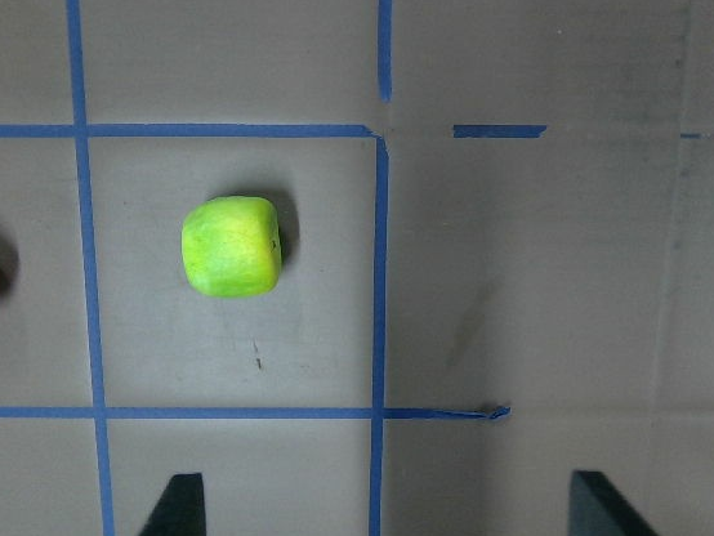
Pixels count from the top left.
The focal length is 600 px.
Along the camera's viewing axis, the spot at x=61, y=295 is 0.49 m out.
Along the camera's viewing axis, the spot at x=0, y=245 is 0.48 m out.
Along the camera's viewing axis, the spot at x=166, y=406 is 0.51 m out.
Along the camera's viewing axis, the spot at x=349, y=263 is 0.49 m out.
